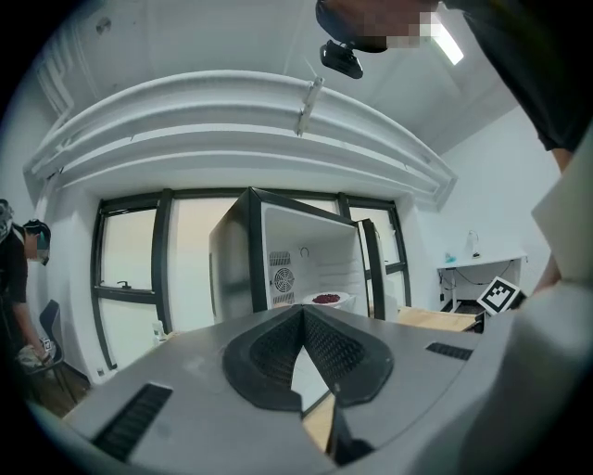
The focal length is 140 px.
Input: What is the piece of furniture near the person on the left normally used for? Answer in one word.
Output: Sitting
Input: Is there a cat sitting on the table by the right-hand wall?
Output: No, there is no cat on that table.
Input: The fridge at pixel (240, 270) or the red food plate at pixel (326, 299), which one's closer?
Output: the fridge
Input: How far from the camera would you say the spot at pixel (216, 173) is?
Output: roughly 88.6cm
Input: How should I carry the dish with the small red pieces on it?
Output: Keep it level with both hands.
